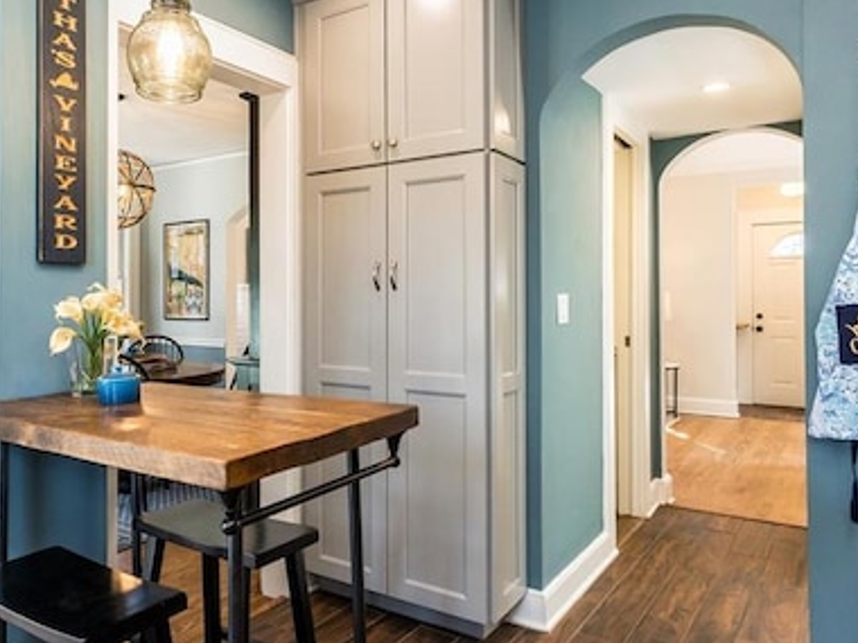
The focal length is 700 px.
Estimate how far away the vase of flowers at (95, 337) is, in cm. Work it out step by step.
Edge pixels: (62, 298), (108, 373)
Real span ≈ 22.5 cm
Apparent span = √((108 − 62)² + (373 − 298)²) = 88 px
Distance = focal length × real span / apparent span = 700 × 22.5 / 88 = 179.0 cm
